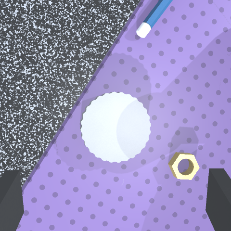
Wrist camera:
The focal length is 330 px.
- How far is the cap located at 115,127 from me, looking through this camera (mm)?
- 243 millimetres
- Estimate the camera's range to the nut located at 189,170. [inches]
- 10.3 inches
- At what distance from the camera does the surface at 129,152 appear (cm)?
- 24.5 centimetres
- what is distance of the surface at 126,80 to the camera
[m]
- 0.257 metres
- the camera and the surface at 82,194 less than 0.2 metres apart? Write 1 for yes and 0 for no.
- 0
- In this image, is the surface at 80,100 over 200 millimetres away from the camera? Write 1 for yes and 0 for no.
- 1
